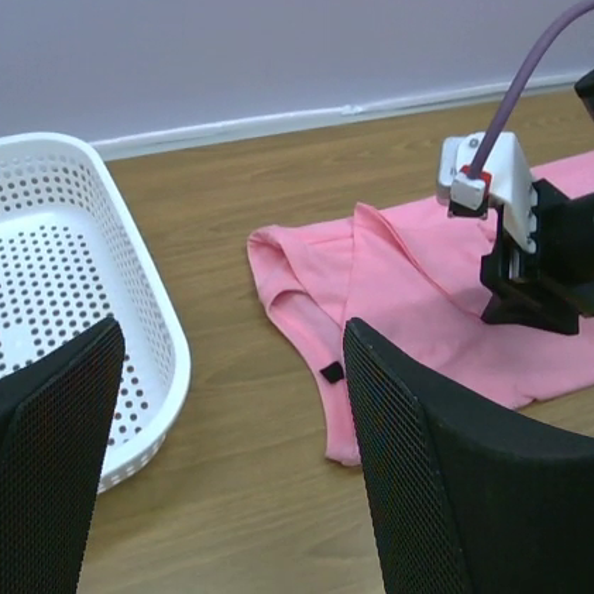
In a 180-degree rotated copy of this photo, is the gripper to the left of the small dark label at <329, 374>? Answer: no
A puck slides from the white perforated basket at <151, 295> horizontally toward the left border of the image. Will it go over the image's central vertical line? Answer: no
If the robot shifts sideways to the camera's right, does it go toward or away from the white perforated basket at <151, 295>? Answer: away from
